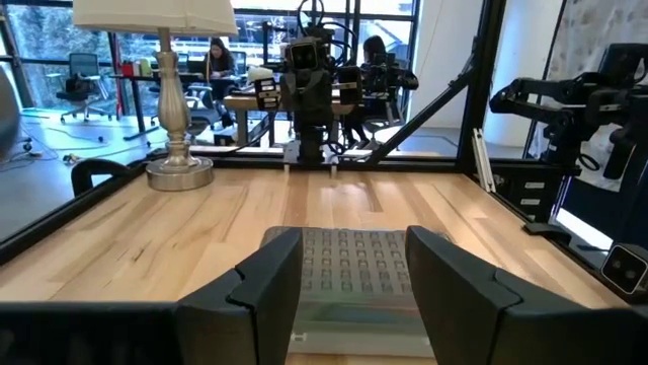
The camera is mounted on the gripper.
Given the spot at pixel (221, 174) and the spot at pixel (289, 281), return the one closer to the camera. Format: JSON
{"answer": "spot at pixel (289, 281)"}

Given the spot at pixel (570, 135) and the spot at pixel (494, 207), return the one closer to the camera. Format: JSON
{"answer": "spot at pixel (494, 207)"}

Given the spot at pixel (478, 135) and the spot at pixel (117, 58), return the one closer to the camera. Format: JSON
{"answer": "spot at pixel (478, 135)"}

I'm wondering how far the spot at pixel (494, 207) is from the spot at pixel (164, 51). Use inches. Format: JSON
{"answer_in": 25.9}

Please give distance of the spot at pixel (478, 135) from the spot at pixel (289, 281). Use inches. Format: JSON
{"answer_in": 30.2}

